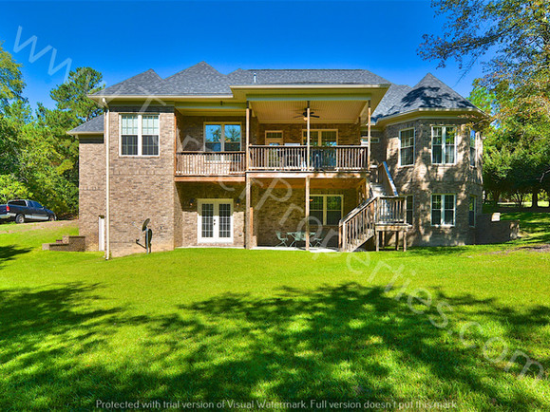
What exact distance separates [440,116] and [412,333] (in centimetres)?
1365

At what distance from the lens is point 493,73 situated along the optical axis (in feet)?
33.7

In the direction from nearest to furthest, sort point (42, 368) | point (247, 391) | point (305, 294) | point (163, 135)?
1. point (247, 391)
2. point (42, 368)
3. point (305, 294)
4. point (163, 135)

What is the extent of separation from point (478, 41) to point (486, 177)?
21.2 m

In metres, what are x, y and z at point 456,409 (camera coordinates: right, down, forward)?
(1.49, 1.67, 2.44)

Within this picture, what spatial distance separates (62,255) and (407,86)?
20.1 metres

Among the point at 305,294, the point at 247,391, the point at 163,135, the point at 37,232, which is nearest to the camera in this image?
the point at 247,391

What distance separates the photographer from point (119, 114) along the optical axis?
45.8 feet

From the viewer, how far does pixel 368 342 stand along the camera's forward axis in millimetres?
3645

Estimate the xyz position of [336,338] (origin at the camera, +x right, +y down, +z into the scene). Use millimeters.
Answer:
(783, 1675, 3771)

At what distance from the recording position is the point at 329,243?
16.0 metres

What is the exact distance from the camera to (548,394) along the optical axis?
258 cm

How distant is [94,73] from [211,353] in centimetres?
3938

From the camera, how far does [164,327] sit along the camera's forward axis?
4.31 m

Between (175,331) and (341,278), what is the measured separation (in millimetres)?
4465

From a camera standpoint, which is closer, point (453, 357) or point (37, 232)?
point (453, 357)

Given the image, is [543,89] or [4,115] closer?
[543,89]

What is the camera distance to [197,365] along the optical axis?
10.4 feet

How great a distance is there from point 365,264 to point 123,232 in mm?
10876

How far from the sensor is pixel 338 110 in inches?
563

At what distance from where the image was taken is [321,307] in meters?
5.13

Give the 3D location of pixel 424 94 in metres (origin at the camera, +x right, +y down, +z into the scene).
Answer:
(7.62, -5.70, 15.18)

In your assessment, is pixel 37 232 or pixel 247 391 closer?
pixel 247 391
